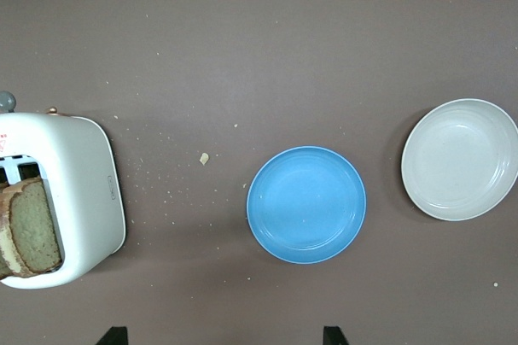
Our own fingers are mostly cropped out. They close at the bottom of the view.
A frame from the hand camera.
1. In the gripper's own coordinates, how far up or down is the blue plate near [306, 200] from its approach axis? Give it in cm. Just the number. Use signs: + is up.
4.1
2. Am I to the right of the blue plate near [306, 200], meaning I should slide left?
No
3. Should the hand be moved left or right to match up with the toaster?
left
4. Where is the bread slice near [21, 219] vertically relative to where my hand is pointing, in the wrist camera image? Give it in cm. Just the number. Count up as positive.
3.2
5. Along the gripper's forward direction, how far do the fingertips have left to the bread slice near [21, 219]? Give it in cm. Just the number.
20.0
